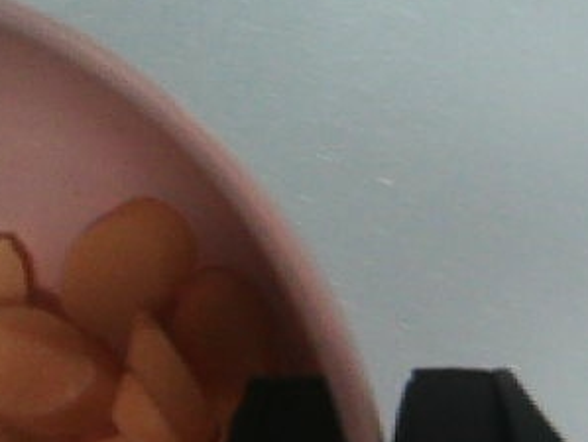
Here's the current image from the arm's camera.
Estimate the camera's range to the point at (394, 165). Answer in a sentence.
The point at (394, 165) sits 27.6cm from the camera.
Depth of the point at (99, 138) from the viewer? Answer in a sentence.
The point at (99, 138) appears at a camera distance of 14.1cm.
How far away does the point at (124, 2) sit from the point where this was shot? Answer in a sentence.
Seen from the camera, the point at (124, 2) lies at a depth of 30.2cm.
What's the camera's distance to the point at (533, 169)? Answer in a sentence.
In camera coordinates, the point at (533, 169) has a depth of 26.9cm.
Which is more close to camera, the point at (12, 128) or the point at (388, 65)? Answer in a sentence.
In the comparison between the point at (12, 128) and the point at (388, 65), the closer to the camera is the point at (12, 128).
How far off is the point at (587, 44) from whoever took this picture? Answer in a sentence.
The distance between the lens and the point at (587, 44) is 27.4cm.
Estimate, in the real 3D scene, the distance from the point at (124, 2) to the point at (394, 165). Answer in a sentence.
The distance from the point at (124, 2) to the point at (394, 165) is 9.9cm.
